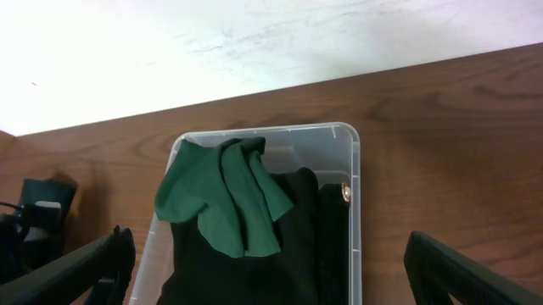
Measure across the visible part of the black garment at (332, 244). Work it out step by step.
Real size: about 3.4 cm
Edges: (317, 245), (348, 244)
Apparent size = sqrt((348 - 317)^2 + (245 - 244)^2) = 31 px
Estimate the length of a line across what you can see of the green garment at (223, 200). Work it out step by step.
Real size: about 13.7 cm
Edges: (221, 143), (225, 253)
Apparent size = sqrt((225 - 221)^2 + (253 - 143)^2) = 110 px
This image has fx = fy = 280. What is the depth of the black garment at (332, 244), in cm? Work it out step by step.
Depth = focal length * real size / apparent size = 280 * 3.4 / 31 = 30.7 cm
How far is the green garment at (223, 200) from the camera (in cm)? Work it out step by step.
Depth = focal length * real size / apparent size = 280 * 13.7 / 110 = 34.9 cm
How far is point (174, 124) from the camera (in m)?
0.639
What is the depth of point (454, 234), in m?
0.369
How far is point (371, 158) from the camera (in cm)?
45.1
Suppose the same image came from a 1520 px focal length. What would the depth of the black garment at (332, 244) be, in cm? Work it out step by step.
Depth = focal length * real size / apparent size = 1520 * 3.4 / 31 = 166.7 cm
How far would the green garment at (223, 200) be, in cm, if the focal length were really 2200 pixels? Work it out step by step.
Depth = focal length * real size / apparent size = 2200 * 13.7 / 110 = 274.0 cm
